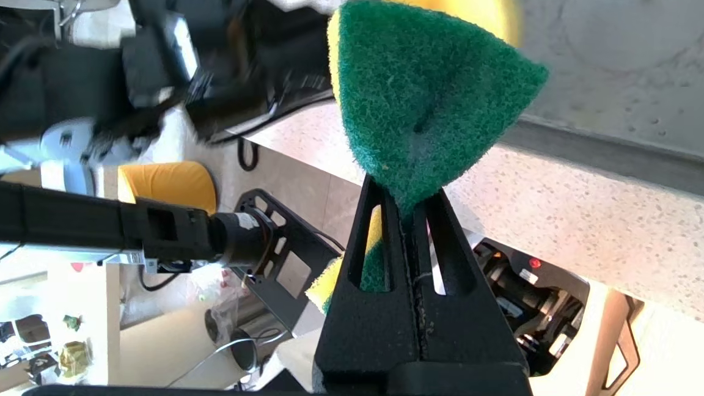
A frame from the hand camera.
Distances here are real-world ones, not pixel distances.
Tell me how far it is between the spot at pixel (588, 101) and the spot at pixel (283, 69). Reply in plain English.

The distance is about 43.6 centimetres.

How far away does the spot at pixel (272, 242) sit from the point where this was shot? Reply in plain English.

About 64.5 centimetres from the camera.

How far from the camera would you say the spot at pixel (199, 321) is? Reply in plain English.

211.2 centimetres or so.

Let me know whether the spot at pixel (280, 253) is farther from the camera than 150 centimetres.

no

Q: distance between the spot at pixel (199, 321) and the spot at pixel (166, 175)? Reply in plain English.

About 81.6 centimetres apart.

How far from the camera would you say the spot at pixel (283, 69) is? Reply in plain English.

It's about 28.4 centimetres away.

